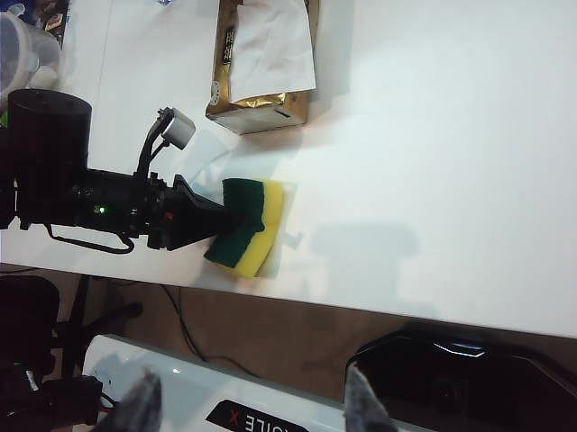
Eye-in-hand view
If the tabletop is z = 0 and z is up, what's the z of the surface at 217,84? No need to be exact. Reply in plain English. It's 6 cm up.
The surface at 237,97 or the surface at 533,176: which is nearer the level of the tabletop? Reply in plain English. The surface at 533,176 is lower.
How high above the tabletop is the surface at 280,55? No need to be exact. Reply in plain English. Its height is 5 cm.
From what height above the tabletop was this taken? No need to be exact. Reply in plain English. It's 32 cm up.
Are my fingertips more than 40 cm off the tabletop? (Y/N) N
